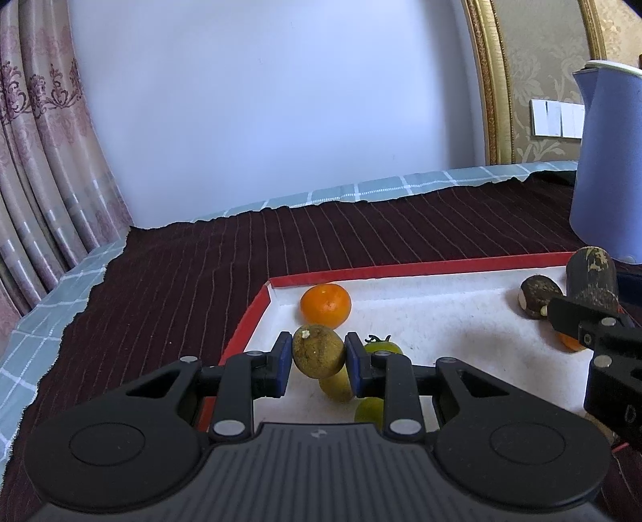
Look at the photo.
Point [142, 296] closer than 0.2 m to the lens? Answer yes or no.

no

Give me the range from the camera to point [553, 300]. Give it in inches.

4.7

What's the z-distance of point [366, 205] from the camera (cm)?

46.2

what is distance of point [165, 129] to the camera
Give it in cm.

78.8

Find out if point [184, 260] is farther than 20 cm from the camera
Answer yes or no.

yes

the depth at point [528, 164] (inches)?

19.9

